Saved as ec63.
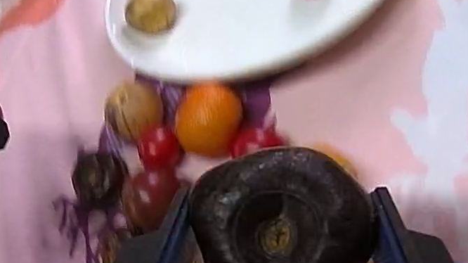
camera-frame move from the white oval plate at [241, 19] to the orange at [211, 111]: 0.010 m to the left, 0.065 m down and 0.075 m back
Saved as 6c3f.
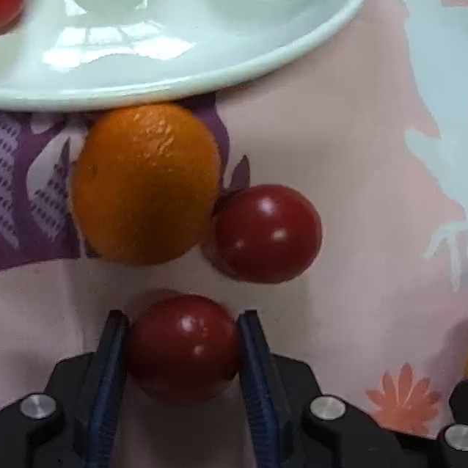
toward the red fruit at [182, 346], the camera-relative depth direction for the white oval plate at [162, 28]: closer
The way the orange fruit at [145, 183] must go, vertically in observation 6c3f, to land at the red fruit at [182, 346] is down.
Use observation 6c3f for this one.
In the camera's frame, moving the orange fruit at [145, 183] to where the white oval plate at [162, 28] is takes 0.002 m to the right, 0.060 m up and 0.047 m forward.
